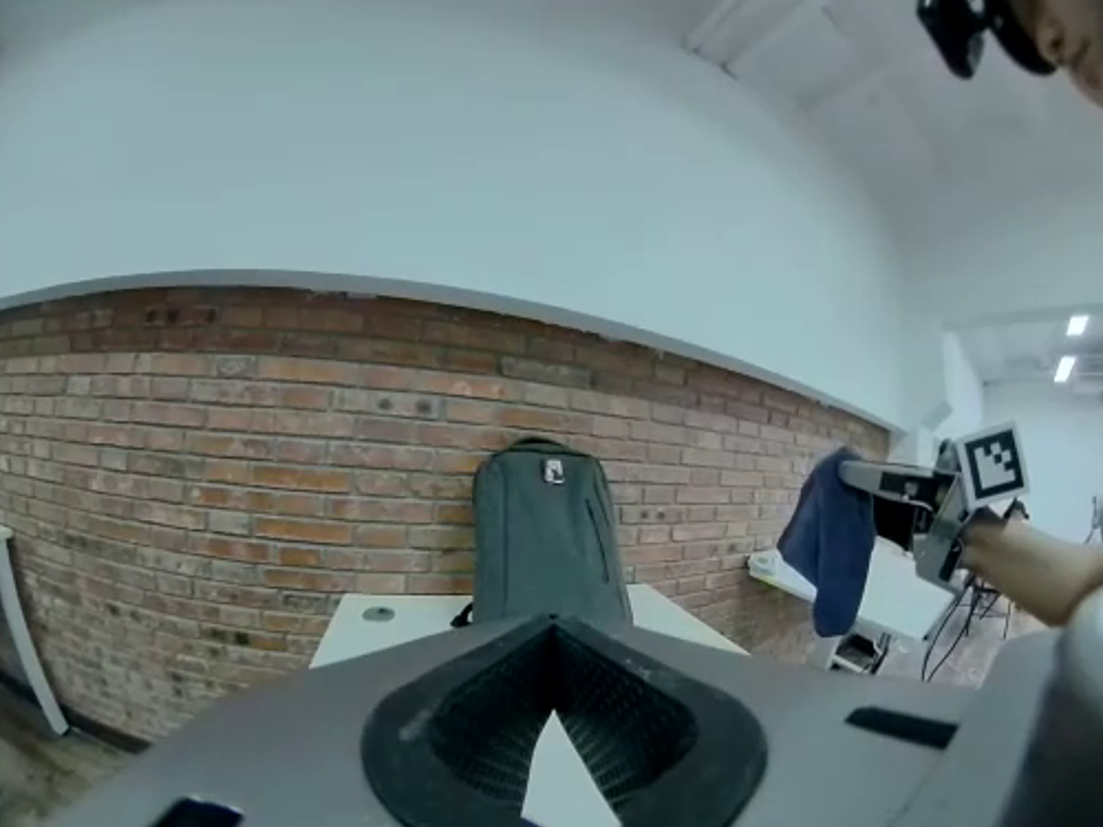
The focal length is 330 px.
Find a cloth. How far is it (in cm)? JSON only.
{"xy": [830, 536], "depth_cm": 28.6}
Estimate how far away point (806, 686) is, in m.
0.055
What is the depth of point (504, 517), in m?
0.595
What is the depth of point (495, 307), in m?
0.670
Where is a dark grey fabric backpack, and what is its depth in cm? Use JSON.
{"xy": [545, 517], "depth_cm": 60.8}
